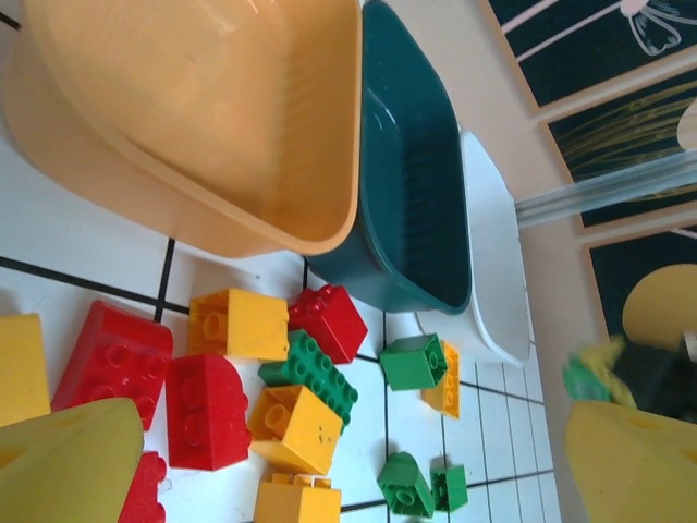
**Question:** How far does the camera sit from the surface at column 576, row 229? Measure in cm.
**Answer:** Approx. 83.2 cm

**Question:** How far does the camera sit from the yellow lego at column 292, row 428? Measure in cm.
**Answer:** Approx. 21.3 cm

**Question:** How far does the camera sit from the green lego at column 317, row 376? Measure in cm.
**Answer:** Approx. 25.4 cm

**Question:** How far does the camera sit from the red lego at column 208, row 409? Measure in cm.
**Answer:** Approx. 17.8 cm

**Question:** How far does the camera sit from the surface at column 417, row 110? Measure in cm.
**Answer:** Approx. 43.8 cm

